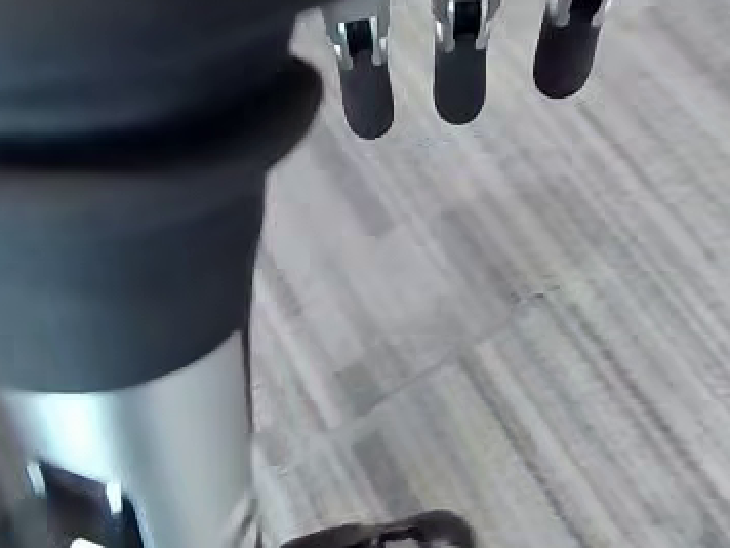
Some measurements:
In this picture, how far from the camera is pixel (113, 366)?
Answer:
7.5 cm
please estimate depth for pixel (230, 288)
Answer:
7.6 cm
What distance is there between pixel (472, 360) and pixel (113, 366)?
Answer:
55.9 cm
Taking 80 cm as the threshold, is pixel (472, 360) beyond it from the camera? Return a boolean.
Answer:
false
